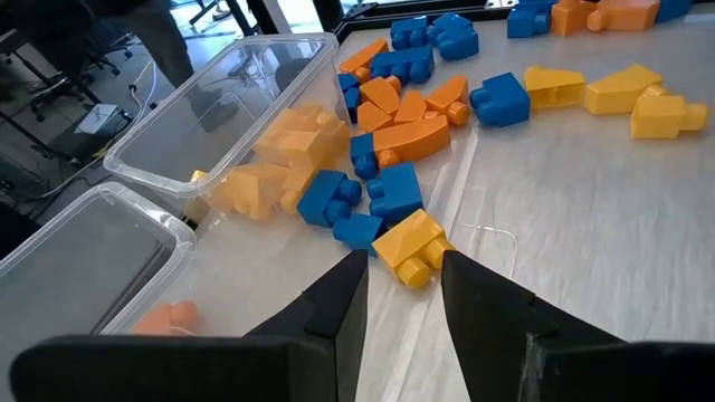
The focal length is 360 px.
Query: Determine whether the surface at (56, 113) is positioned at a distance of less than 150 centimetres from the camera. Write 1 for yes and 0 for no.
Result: 0
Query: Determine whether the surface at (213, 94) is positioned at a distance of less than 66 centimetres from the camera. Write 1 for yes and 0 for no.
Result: 1
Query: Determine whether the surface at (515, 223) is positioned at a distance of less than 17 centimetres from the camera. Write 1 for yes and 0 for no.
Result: 0
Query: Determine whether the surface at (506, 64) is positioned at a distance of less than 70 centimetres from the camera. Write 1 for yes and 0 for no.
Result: 1
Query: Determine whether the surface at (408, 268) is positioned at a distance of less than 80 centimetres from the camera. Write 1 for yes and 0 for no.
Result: 1
